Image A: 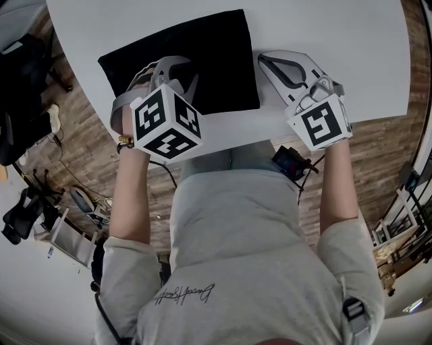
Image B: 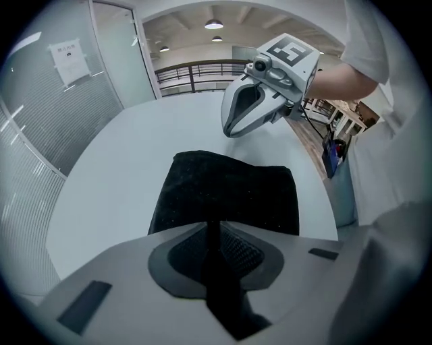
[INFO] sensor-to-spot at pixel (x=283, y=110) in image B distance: 5.7 inches
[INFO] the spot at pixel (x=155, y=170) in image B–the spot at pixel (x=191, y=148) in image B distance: 3.9 inches
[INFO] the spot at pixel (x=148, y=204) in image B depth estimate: 6.6 inches
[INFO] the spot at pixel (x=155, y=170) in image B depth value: 8.2 inches
